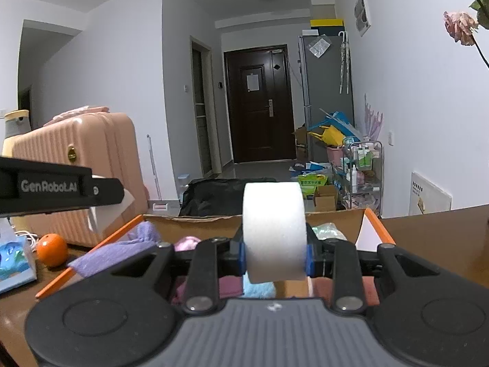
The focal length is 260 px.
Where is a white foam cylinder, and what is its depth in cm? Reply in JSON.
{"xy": [274, 233], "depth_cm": 10.8}
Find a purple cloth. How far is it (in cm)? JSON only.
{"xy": [113, 252], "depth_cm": 19.5}
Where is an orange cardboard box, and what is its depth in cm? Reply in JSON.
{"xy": [378, 228], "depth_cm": 26.2}
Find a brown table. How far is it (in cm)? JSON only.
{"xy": [464, 250], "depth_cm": 28.2}
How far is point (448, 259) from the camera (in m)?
0.28
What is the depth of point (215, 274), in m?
0.07
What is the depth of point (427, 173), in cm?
109.2
